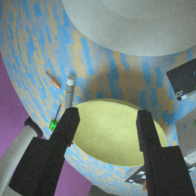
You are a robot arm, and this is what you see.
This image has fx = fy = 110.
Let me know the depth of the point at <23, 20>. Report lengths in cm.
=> Its depth is about 16.7 cm.
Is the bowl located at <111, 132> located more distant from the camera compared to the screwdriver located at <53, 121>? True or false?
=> False
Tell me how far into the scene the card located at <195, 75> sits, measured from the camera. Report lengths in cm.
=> About 11.3 cm.
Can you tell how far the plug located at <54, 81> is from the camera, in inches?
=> Estimated at 8.2 in.
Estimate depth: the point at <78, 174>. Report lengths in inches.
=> Somewhere near 31.4 in.
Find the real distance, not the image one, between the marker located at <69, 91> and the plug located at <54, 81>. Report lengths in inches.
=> ~1.6 in
